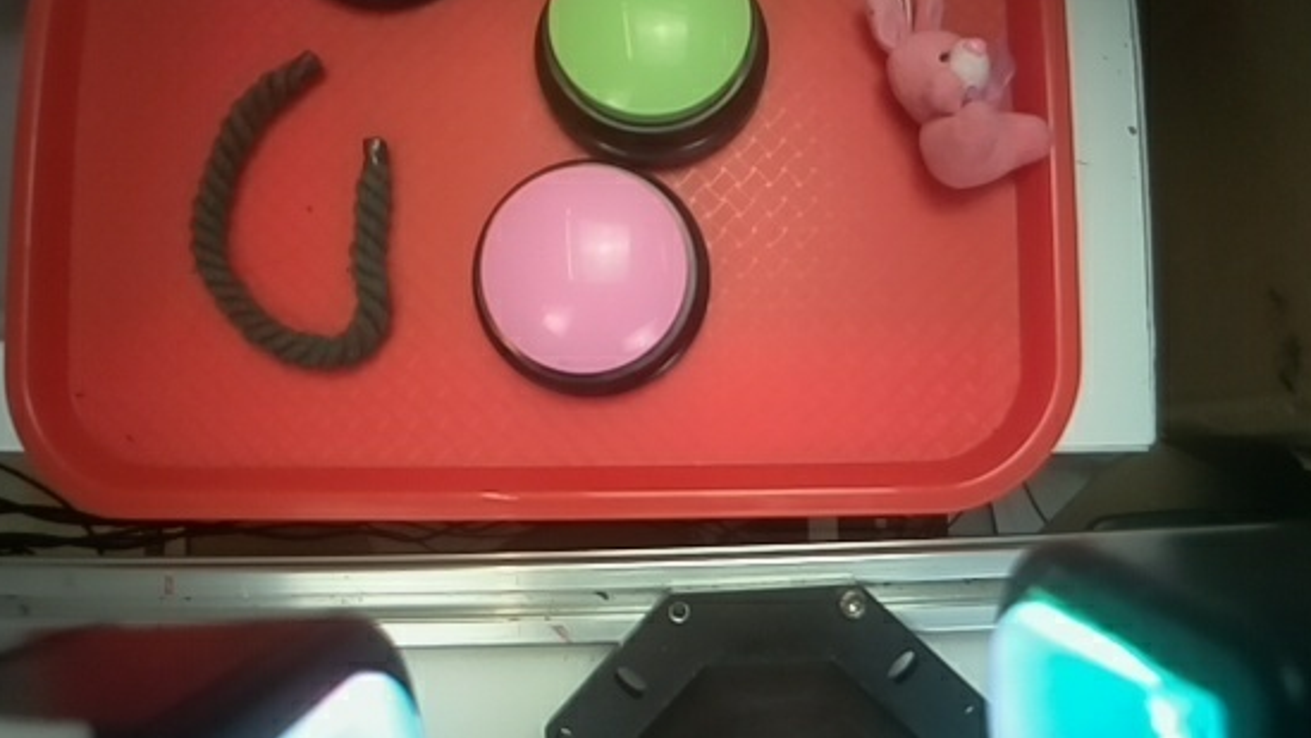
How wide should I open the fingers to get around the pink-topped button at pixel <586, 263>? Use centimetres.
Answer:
around 8cm
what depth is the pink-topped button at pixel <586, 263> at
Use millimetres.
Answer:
around 267mm
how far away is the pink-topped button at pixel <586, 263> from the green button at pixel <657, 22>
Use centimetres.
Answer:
around 9cm
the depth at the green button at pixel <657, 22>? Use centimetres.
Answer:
around 27cm
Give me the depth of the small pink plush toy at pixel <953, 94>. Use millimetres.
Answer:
around 276mm
